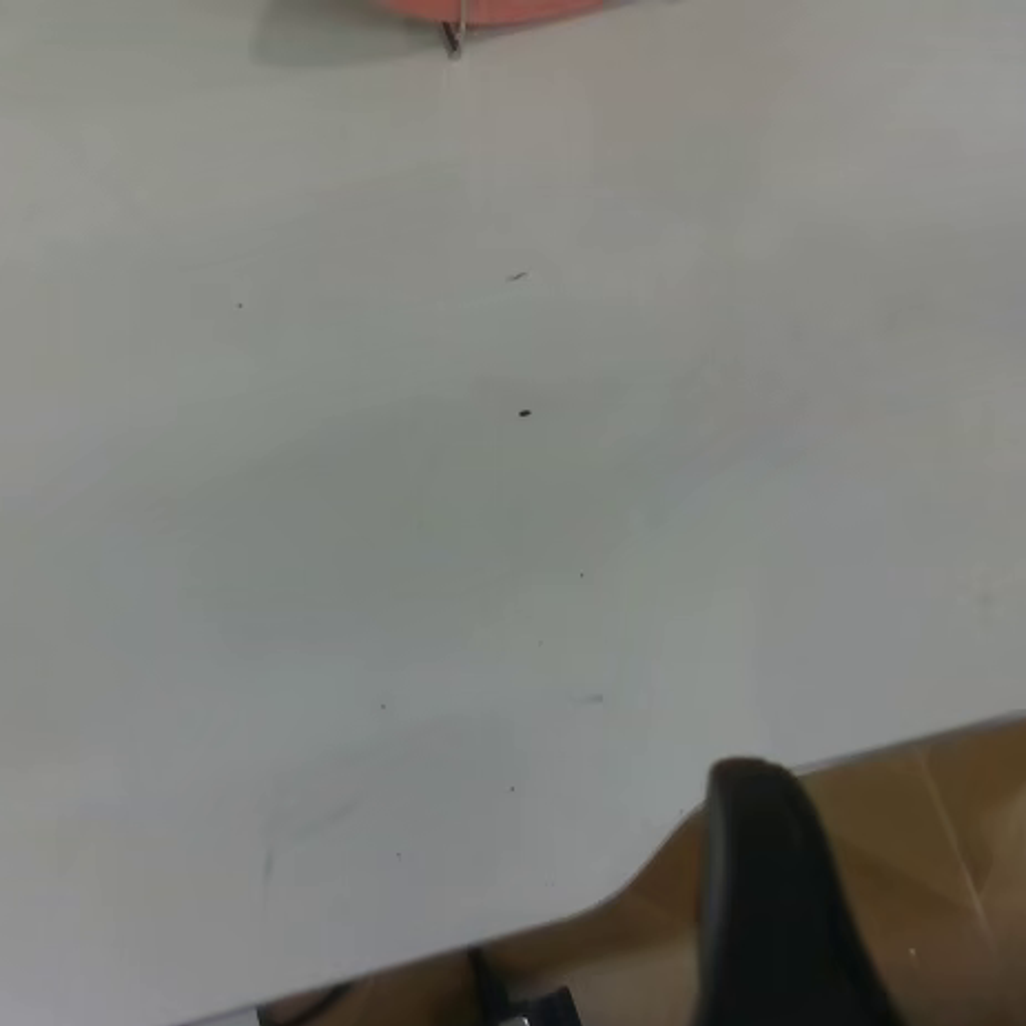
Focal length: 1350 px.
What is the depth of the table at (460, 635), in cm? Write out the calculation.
True span: about 30.7 cm
Opposite edges: (460, 63), (460, 945)
Apparent span = 945 - 63 = 882 px
Distance = focal length * true span / apparent span = 1350 * 30.7 / 882 = 47.0 cm
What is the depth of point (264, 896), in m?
0.41
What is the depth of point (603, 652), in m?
0.42
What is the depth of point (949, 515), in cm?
43.6
